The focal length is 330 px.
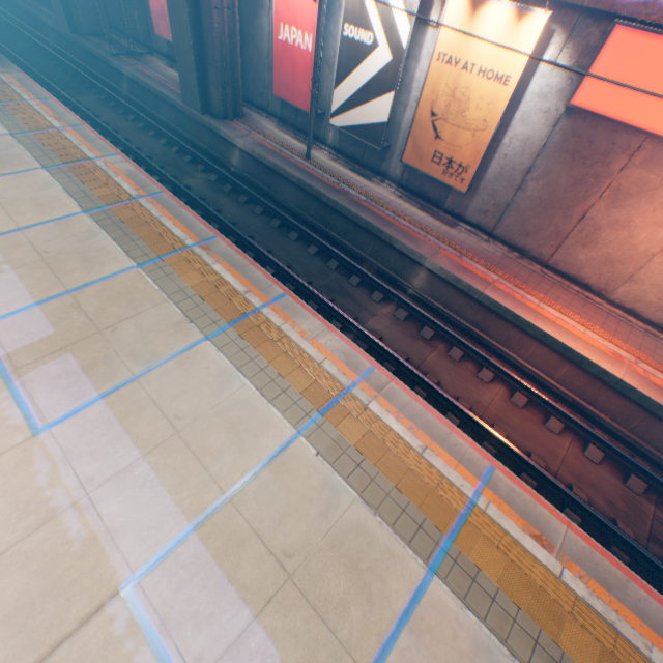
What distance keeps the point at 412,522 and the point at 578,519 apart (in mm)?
4266

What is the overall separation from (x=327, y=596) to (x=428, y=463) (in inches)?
108

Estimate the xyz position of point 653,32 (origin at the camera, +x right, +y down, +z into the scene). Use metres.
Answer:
(6.87, -6.38, 7.08)

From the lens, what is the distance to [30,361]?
6.41 meters

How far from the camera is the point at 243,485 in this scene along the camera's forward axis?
5.55 metres

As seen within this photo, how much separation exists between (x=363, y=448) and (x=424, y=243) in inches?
295

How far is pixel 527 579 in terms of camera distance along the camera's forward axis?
530 cm

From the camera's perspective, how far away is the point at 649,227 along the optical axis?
873 cm

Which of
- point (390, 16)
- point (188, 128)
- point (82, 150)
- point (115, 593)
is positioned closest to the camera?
point (115, 593)

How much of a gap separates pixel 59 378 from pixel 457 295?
33.8ft

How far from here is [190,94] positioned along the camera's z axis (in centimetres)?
1510

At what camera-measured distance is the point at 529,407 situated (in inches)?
353

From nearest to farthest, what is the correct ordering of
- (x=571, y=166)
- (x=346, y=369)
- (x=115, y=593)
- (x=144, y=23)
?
(x=115, y=593)
(x=346, y=369)
(x=571, y=166)
(x=144, y=23)

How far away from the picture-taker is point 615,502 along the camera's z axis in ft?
25.0

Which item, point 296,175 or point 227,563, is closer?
point 227,563

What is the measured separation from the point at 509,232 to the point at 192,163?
44.1 feet

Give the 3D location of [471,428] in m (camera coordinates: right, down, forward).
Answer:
(3.52, 2.43, 8.30)

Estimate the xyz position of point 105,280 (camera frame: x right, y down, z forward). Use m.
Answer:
(-5.47, -1.24, 8.01)

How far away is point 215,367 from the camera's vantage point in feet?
22.7

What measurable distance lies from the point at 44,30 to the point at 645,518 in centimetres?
3935

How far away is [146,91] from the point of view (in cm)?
1753

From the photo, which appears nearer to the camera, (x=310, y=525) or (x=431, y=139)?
(x=310, y=525)

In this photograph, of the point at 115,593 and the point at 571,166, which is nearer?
the point at 115,593
